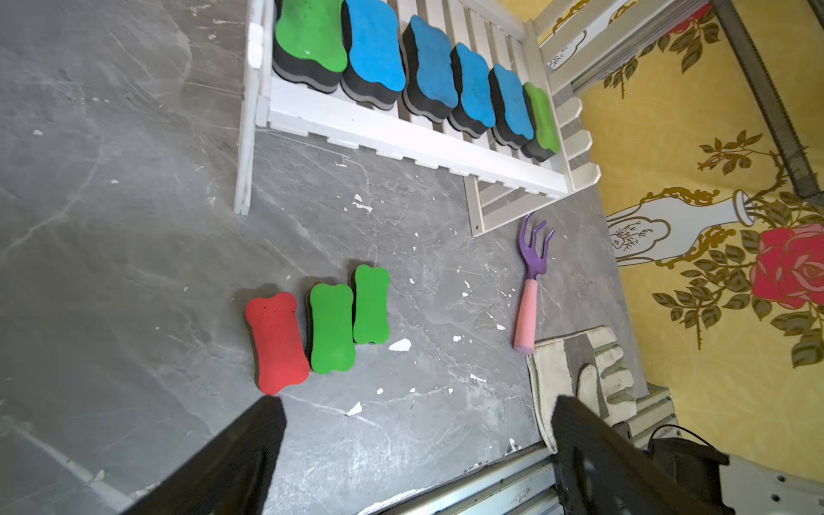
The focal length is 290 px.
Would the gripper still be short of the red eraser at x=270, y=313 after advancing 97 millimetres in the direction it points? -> Yes
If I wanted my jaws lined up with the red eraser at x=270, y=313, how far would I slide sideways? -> 11.5 centimetres left
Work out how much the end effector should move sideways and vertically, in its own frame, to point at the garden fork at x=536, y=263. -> 19.6 centimetres right, 13.6 centimetres down
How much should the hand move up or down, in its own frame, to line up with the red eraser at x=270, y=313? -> 6.0 centimetres down
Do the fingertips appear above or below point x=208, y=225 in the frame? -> Below
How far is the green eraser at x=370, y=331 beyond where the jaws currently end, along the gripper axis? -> 14.9 centimetres
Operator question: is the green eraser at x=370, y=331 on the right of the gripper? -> No
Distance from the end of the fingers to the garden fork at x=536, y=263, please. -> 41.1 centimetres
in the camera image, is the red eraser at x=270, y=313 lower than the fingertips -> No
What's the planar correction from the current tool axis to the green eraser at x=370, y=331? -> 4.1 centimetres left, 10.0 centimetres down
